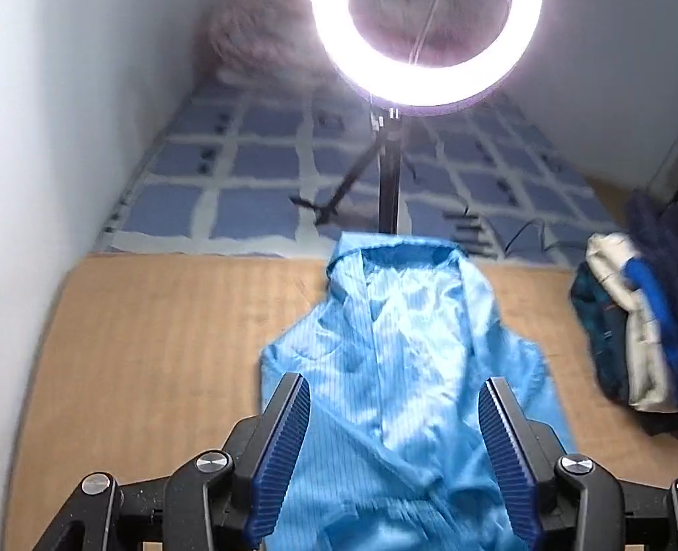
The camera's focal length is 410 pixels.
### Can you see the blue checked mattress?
yes

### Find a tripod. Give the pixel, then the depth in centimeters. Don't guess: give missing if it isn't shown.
column 390, row 176, 52 cm

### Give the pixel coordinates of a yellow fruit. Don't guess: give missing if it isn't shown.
missing

